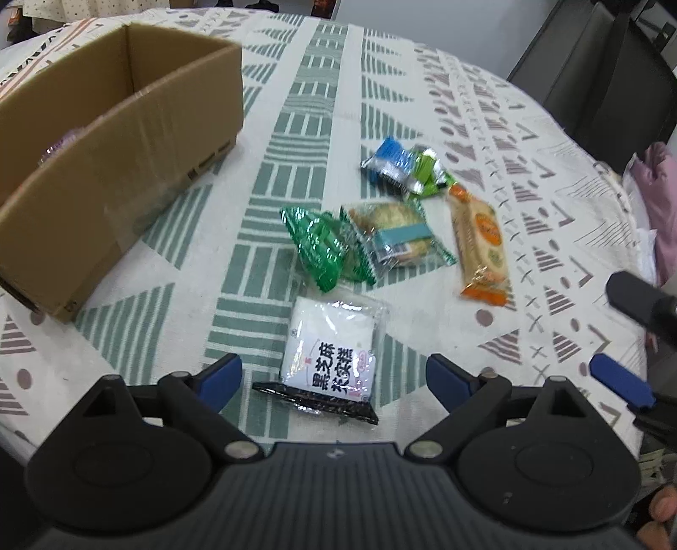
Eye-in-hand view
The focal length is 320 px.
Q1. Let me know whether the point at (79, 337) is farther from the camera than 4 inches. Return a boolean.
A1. True

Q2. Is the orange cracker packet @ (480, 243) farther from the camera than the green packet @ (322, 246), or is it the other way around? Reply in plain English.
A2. It would be the orange cracker packet.

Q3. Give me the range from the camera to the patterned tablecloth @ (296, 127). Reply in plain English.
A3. Looks like 10.7 inches.

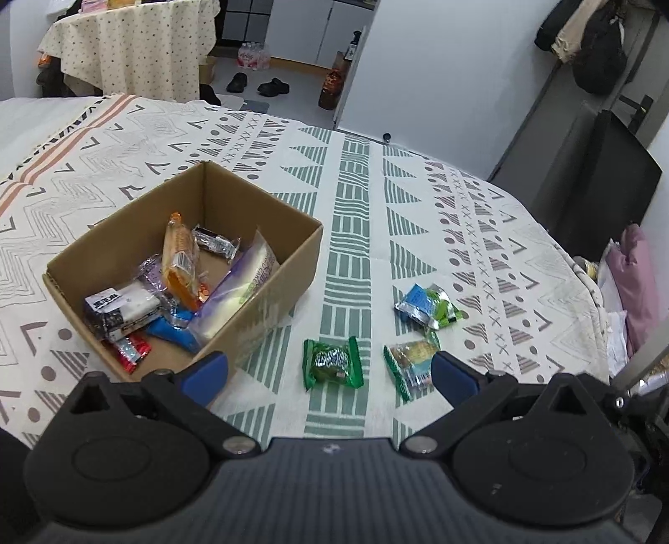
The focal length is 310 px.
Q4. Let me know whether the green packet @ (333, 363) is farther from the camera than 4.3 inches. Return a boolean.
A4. True

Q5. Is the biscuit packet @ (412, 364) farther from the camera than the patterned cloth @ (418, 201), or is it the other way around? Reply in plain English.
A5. It would be the patterned cloth.

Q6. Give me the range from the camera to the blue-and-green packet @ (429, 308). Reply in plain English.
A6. Looks like 13.0 inches.

